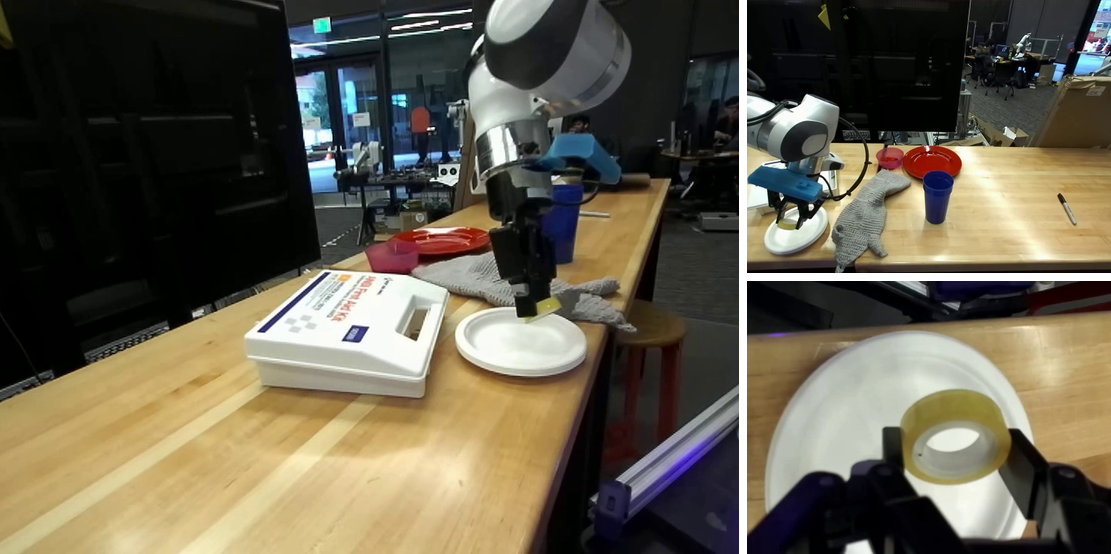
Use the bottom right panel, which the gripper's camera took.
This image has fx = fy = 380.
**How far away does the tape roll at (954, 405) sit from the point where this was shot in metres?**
0.151 m

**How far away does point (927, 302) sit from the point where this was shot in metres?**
0.333 m

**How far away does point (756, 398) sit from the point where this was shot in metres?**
0.183 m

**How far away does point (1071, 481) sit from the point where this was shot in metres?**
0.126 m

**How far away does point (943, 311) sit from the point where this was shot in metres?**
0.343 m

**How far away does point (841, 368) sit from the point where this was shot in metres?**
0.176 m

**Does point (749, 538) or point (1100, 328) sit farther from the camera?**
Point (1100, 328)

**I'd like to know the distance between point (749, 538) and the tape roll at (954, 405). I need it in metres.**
0.090 m

